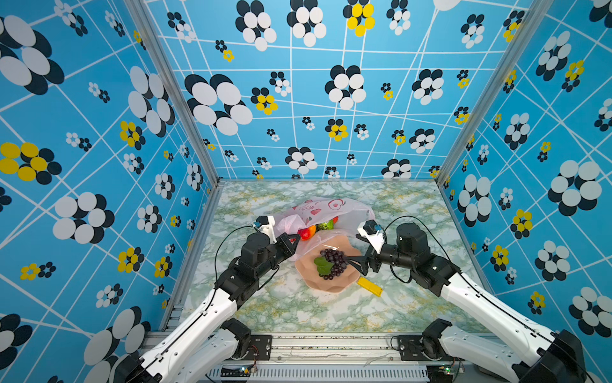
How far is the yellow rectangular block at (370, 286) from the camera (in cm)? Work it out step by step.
Actual size ≈ 10.0 cm
Edges: (357, 280), (382, 292)
Apparent size = √((382 - 357)² + (292 - 280)²) = 28 px
Focal length ≈ 230 px
Depth = focal length × actual size / apparent size = 230 × 10.0 / 28 = 82.1 cm
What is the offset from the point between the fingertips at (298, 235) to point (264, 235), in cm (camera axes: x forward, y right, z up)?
-16.6, -7.6, 2.4
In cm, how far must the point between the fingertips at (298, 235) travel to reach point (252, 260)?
23.0
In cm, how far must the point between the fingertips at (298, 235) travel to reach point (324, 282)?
23.4
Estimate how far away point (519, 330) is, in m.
0.43
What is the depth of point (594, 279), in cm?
58.9
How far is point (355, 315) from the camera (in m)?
0.82
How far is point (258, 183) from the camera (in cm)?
121.9
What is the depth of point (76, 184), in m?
0.55
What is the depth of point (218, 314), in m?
0.50
